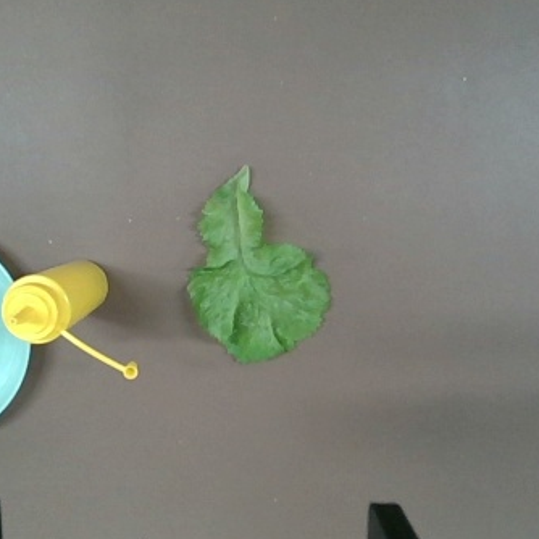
### An arrow in the image starts at the green lettuce leaf and ends at the yellow squeeze bottle at x=42, y=304. Ignoring vertical movement, which way does it point, left or right?
A) left
B) right
A

### Scanning the photo from left to right, which object comes up first: the green lettuce leaf or the yellow squeeze bottle at x=42, y=304?
A) the green lettuce leaf
B) the yellow squeeze bottle
B

